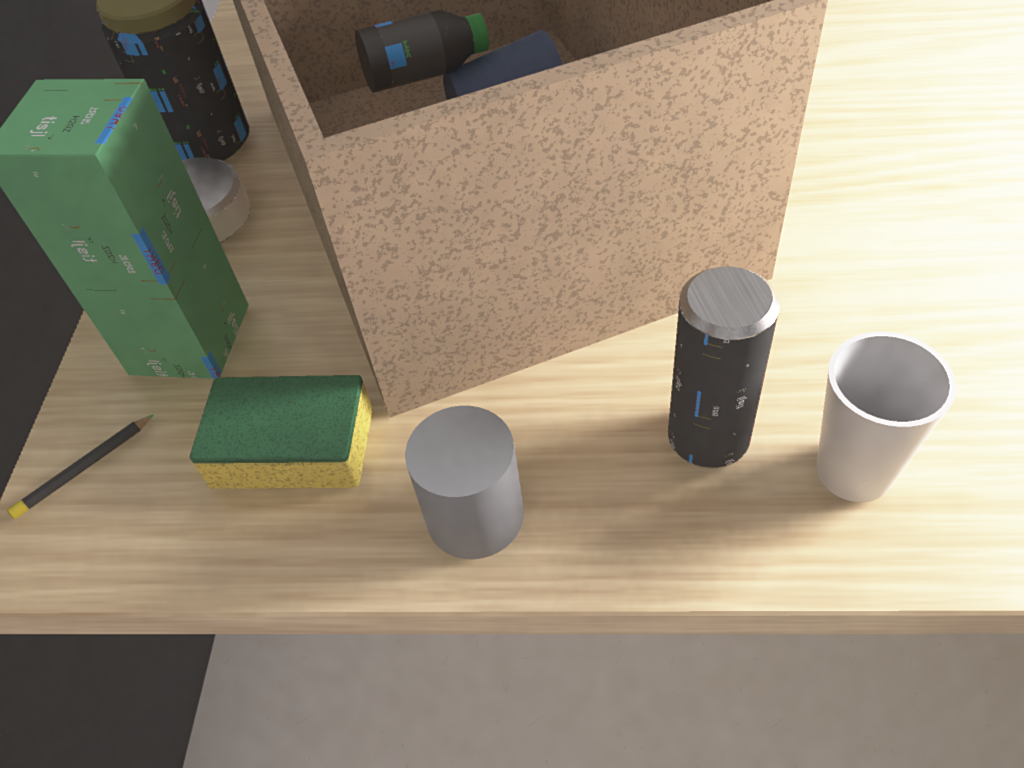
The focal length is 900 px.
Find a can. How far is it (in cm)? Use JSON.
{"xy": [720, 364], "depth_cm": 48.9}
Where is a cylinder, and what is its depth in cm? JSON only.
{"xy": [466, 481], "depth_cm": 49.7}
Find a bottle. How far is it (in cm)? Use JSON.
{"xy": [418, 47], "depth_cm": 71.6}
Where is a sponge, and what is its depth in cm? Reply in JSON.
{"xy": [283, 432], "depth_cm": 57.4}
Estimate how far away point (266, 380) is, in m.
0.602
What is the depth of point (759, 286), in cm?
48.6
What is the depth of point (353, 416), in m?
0.578
